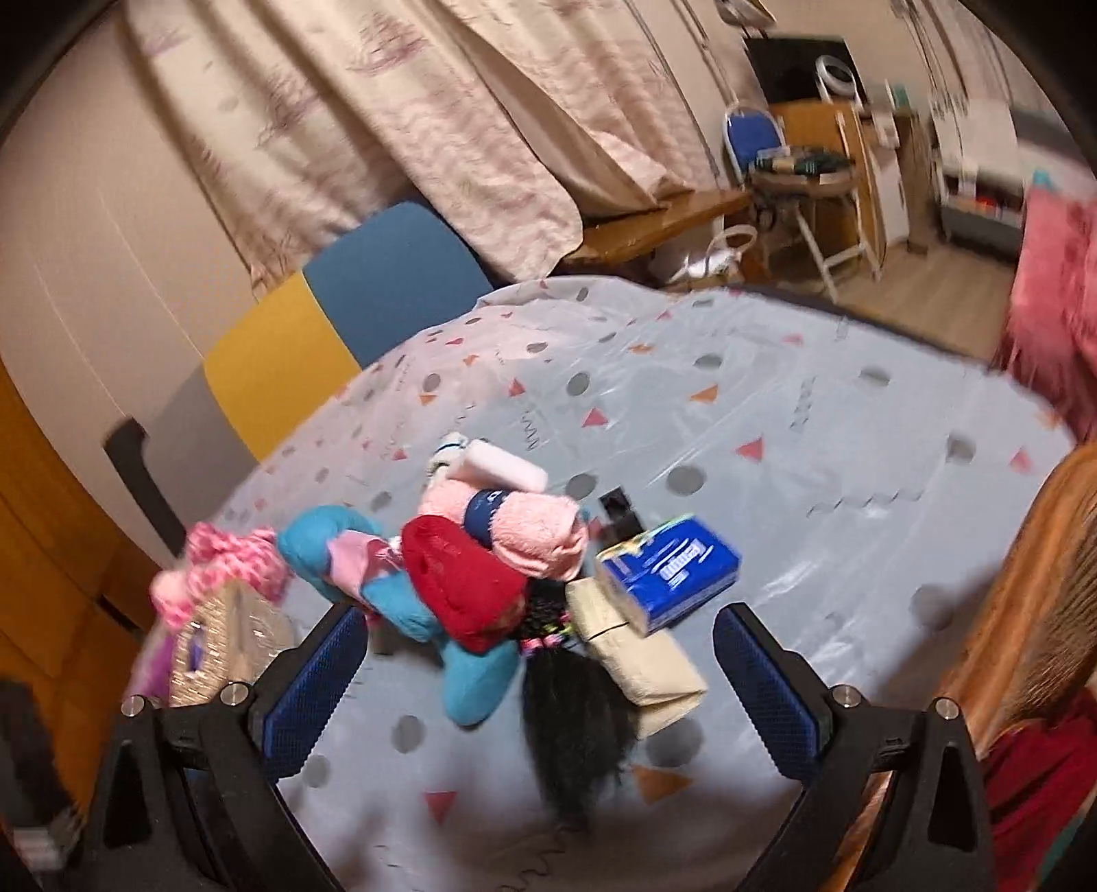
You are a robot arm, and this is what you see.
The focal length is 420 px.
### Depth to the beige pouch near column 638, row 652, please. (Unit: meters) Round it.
0.21 meters.

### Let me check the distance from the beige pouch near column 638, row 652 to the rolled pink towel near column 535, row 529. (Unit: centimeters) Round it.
9 centimeters.

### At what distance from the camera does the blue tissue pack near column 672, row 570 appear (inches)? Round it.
9 inches.

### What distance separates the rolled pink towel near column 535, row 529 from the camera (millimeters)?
246 millimeters.

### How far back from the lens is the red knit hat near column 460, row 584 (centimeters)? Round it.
23 centimeters.

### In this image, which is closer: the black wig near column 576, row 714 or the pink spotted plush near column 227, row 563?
The black wig.

